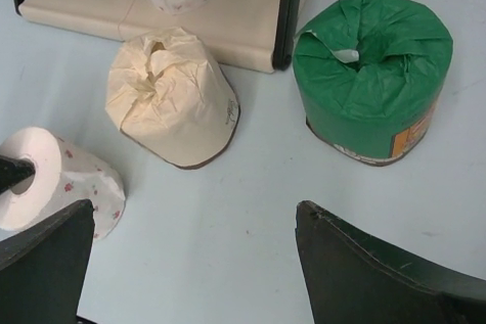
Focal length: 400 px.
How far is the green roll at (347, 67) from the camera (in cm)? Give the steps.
Actual span ≈ 10.9 cm
Edge pixels: (294, 49), (437, 98)
Span in the image = √((437 − 294)² + (98 − 49)²) = 151 px
Distance = focal length × actual span ÷ span in the image = 400 × 10.9 ÷ 151 = 28.9 cm
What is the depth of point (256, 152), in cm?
42.8
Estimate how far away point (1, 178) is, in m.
0.384
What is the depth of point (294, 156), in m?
0.410
